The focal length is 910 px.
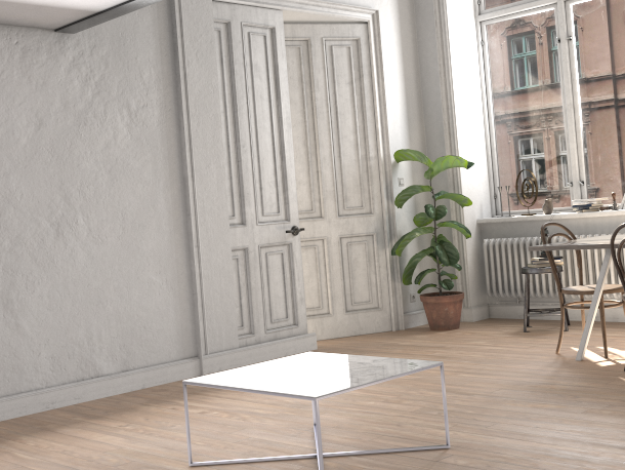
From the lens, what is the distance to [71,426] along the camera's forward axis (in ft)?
17.1

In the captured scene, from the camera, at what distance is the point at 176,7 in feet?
21.8

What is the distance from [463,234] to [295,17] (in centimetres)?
242

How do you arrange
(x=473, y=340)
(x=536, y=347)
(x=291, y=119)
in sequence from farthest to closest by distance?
(x=291, y=119) → (x=473, y=340) → (x=536, y=347)

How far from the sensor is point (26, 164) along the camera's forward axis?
5712 millimetres

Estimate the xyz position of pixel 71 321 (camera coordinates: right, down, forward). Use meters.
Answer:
(-1.58, 0.57, 5.91)

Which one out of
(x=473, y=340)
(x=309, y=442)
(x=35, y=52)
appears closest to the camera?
(x=309, y=442)

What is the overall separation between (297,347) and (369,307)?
1.11m

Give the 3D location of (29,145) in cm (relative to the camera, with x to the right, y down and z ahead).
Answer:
(-182, -58, 573)

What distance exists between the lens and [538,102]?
8.51 meters

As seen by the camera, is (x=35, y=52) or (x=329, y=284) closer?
(x=35, y=52)

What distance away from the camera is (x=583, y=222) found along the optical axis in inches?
317

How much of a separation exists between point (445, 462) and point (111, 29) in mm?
3821

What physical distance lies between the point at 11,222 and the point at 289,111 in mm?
2699

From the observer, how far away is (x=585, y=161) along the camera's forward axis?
27.0 feet

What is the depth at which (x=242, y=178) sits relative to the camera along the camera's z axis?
7.08 meters

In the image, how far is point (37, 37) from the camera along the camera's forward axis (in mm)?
5800

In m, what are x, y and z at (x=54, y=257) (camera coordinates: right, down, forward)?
(-1.68, 0.14, 5.84)

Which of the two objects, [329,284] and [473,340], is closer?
[473,340]

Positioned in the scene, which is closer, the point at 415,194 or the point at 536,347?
the point at 536,347

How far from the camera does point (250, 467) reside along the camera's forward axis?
13.5 feet

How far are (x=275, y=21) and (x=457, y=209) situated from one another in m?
2.54

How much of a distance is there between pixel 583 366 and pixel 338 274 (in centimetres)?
266
